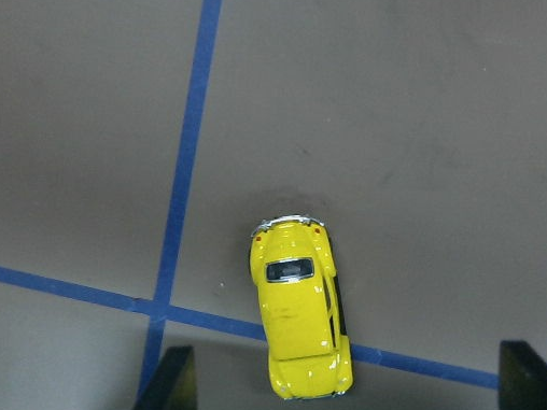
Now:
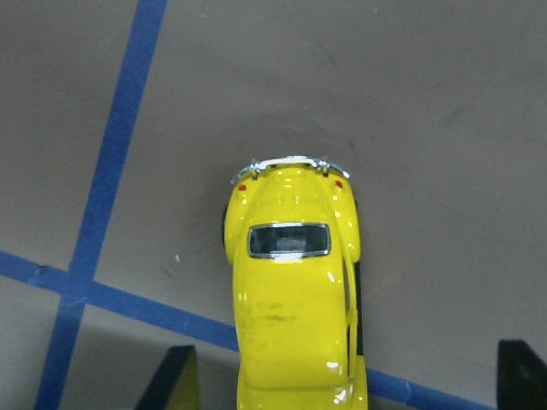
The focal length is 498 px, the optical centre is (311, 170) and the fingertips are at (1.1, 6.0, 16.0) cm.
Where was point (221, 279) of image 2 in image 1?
[251, 295]
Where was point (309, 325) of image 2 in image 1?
[306, 319]
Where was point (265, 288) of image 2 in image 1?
[278, 300]
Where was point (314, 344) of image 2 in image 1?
[310, 330]
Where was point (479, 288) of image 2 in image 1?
[418, 285]
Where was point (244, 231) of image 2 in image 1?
[262, 266]
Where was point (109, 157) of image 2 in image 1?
[172, 226]
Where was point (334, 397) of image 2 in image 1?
[330, 364]
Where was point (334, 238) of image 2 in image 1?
[316, 265]
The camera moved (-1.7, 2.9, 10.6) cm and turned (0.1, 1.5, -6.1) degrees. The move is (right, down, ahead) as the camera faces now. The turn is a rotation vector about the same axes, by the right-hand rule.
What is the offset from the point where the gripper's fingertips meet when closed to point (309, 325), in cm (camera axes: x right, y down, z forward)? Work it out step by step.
In image 1: (306, 319)
Lens distortion: small
With the camera's turn undone = (306, 319) rotated by (-0.1, -1.5, 6.1) degrees = (277, 318)
Parallax in x = 277 - 309 = -32 px
Pixels from centre = 277 - 311 = -34 px
Depth = (focal length · move right - pixels from centre · move ahead) / parallax = (498 · (-1.7) - (-34) · 10.6) / (-32) = (-846.6 - (-360.4)) / (-32) = -486.2 / (-32) = 15.2 cm
Right of the camera = (x - centre x) · depth / focal length = (309 - 311) · 15.2 / 498 = -0.1 cm
Down from the camera = (y - centre y) · depth / focal length = (325 - 170) · 15.2 / 498 = 4.7 cm
Offset = (right, down, depth) - fingertips = (-0.1, 4.7, 15.2) - (1.1, 6.0, 16.0) = (-1.2, -1.3, -0.8) cm
Would closing now pinch that exact spot? maybe
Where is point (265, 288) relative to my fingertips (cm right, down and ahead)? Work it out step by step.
In image 1: (278, 300)
Lens distortion: small
With the camera's turn undone = (278, 300) rotated by (-0.1, -1.5, 6.1) degrees = (251, 296)
Parallax in x = 251 - 265 = -14 px
Pixels from centre = 251 - 311 = -60 px
Depth = (focal length · move right - pixels from centre · move ahead) / parallax = (498 · (-1.7) - (-60) · 10.6) / (-14) = (-846.6 - (-636)) / (-14) = -210.6 / (-14) = 15.0 cm
Right of the camera = (x - centre x) · depth / focal length = (265 - 311) · 15.0 / 498 = -1.4 cm
Down from the camera = (y - centre y) · depth / focal length = (288 - 170) · 15.0 / 498 = 3.6 cm
Offset = (right, down, depth) - fingertips = (-1.4, 3.6, 15.0) - (1.1, 6.0, 16.0) = (-2.5, -2.4, -1.0) cm
Would closing now pinch that exact spot? no
